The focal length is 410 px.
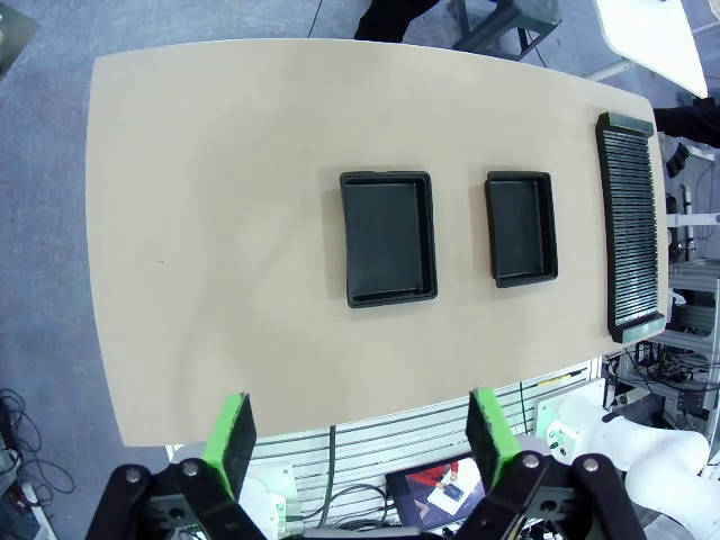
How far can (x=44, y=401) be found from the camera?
1.210 meters

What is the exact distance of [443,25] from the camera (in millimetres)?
1539

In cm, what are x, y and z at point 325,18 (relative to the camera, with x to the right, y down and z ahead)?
(-14.0, -103.0, 139.7)

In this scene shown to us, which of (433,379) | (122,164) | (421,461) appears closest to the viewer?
(122,164)

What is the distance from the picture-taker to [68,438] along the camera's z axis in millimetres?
1244

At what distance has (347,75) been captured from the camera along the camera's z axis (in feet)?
1.862

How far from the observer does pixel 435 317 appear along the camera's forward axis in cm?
63.5

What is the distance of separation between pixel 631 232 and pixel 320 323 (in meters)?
0.680

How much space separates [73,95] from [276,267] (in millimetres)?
1303

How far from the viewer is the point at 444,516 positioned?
2.305ft

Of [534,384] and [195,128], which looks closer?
[195,128]

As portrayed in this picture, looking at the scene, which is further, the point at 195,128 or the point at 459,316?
the point at 459,316

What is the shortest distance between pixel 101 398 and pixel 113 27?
144.0 centimetres

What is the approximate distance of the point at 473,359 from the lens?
0.661 metres

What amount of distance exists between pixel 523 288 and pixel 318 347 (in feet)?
1.222

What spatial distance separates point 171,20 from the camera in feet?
3.978

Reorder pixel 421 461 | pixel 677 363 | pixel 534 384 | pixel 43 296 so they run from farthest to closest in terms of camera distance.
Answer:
1. pixel 677 363
2. pixel 43 296
3. pixel 534 384
4. pixel 421 461

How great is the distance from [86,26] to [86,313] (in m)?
1.129

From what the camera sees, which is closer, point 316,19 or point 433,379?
point 433,379

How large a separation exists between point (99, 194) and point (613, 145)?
94.1cm

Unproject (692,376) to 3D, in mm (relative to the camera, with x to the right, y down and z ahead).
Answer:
(1976, 603, 1769)

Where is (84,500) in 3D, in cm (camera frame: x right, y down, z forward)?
(-120.0, 98.0, 126.8)

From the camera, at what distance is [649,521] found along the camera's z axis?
2.338 m
